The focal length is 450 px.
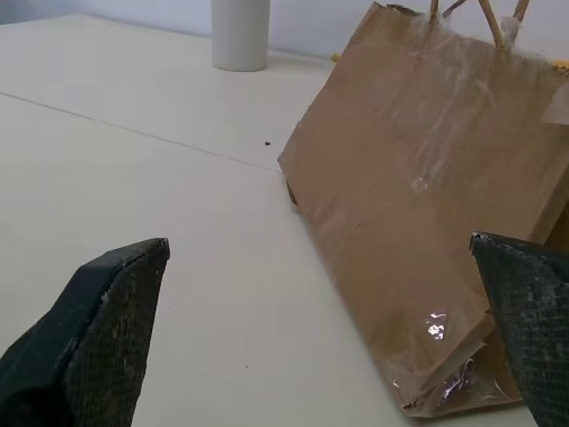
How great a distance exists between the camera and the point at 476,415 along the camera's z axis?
17.4 cm

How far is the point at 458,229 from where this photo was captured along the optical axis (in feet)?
0.560

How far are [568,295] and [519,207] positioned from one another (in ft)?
0.274

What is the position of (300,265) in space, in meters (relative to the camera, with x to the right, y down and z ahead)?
(0.009, 0.029, 0.250)

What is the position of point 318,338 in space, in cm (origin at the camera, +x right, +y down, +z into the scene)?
(1.5, 5.7, 20.4)

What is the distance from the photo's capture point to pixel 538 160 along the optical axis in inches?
5.64

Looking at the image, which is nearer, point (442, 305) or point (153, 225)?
point (442, 305)

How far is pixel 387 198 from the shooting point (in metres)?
0.215

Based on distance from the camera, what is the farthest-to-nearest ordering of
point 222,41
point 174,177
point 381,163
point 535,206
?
point 222,41
point 174,177
point 381,163
point 535,206

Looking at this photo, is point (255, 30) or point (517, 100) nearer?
point (517, 100)

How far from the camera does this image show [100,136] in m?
0.377

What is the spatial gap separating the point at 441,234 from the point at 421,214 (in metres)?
0.016

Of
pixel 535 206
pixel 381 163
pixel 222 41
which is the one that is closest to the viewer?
pixel 535 206

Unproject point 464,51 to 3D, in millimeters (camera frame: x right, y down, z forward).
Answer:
(79, -71, 195)

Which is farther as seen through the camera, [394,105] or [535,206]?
[394,105]

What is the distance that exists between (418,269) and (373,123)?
3.81 inches

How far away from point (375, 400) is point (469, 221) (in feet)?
0.261

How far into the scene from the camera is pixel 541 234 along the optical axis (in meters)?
0.138

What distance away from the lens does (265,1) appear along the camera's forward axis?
0.583 meters

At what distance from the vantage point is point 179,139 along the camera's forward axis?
0.385 m

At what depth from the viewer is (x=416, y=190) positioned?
0.653ft

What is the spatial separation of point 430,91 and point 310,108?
119 mm

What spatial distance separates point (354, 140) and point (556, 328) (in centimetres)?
19.3
